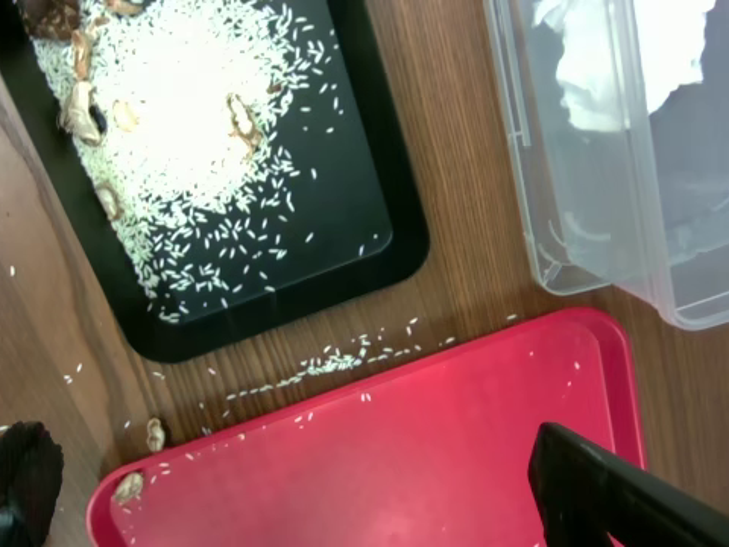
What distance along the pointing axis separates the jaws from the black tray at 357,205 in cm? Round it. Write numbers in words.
twenty-four centimetres
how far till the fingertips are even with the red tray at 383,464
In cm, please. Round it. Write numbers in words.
twenty centimetres
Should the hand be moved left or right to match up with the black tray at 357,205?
right
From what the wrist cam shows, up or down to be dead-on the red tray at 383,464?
down
